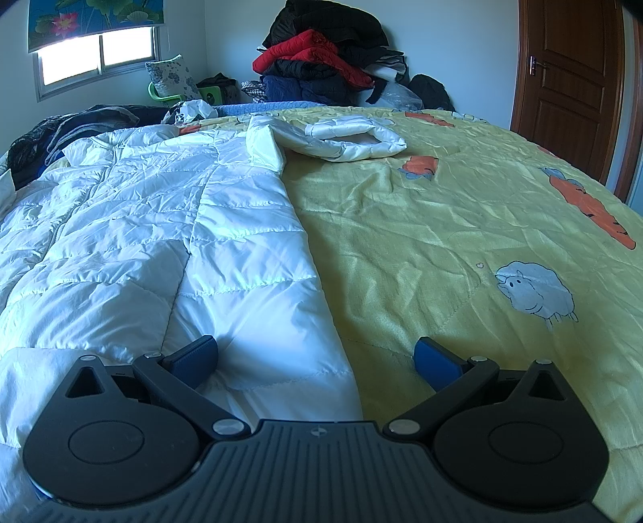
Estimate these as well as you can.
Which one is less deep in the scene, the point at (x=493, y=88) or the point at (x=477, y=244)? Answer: The point at (x=477, y=244).
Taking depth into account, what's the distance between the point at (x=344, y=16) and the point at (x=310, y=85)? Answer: 571 millimeters.
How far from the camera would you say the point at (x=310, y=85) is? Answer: 1343 millimeters.
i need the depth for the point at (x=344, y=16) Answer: 1285 millimeters.
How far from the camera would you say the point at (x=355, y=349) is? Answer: 147 millimeters.
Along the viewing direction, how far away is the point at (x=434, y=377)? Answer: 107 millimeters.
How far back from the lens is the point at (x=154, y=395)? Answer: 68 millimeters.
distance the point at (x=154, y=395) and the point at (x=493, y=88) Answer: 2271 millimeters.
